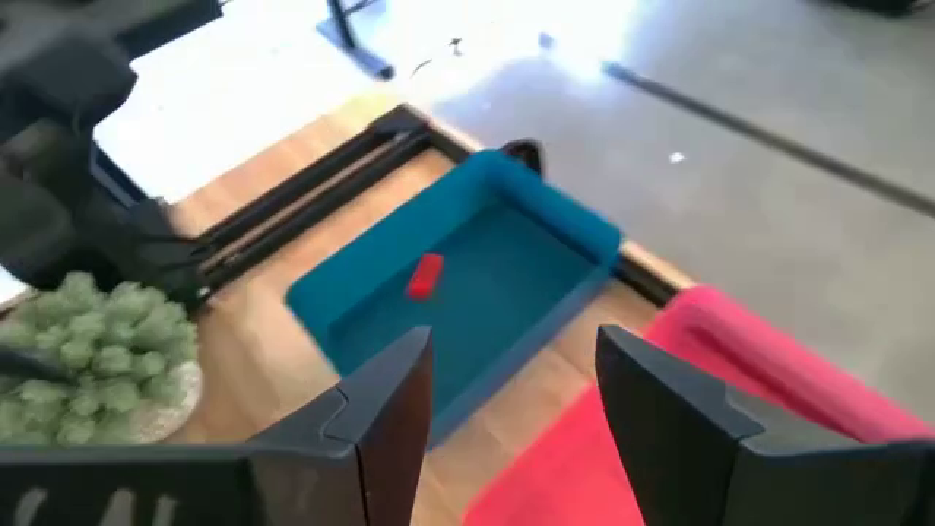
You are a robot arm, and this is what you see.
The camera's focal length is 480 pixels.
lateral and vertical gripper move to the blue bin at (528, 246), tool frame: Right by 41 millimeters, down by 98 millimeters
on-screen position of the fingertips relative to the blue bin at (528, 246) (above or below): Below
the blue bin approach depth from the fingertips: 365 millimeters
